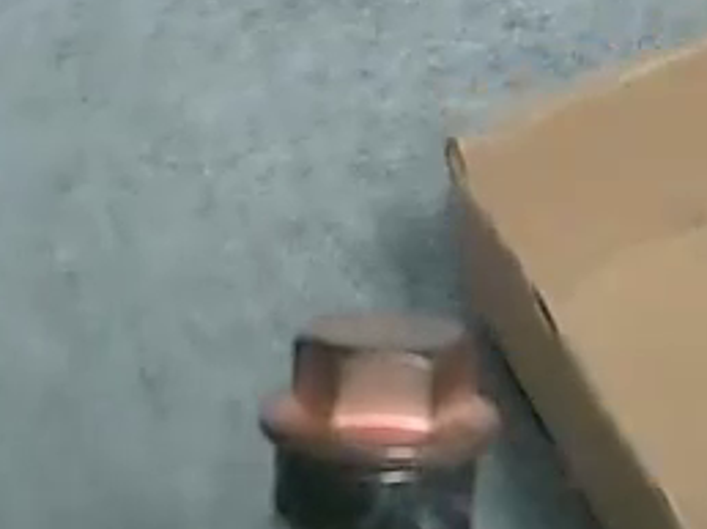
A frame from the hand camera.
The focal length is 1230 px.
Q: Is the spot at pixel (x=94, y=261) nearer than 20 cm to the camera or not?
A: No
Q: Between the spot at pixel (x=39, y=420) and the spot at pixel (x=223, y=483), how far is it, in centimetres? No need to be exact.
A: 5 cm
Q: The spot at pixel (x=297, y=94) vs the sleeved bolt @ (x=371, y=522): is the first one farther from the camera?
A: Yes
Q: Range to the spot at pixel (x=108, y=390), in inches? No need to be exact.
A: 11 in
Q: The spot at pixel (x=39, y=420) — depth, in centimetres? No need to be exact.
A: 29 cm
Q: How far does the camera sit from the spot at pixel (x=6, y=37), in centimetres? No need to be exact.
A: 41 cm
